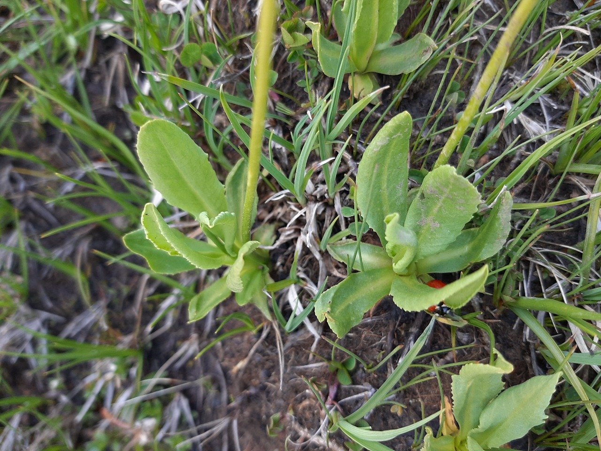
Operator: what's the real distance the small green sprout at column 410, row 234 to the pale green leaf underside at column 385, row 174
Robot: 2.8 centimetres
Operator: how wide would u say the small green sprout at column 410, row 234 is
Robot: 7.4 centimetres
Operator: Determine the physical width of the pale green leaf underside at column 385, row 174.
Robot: 1.8 centimetres
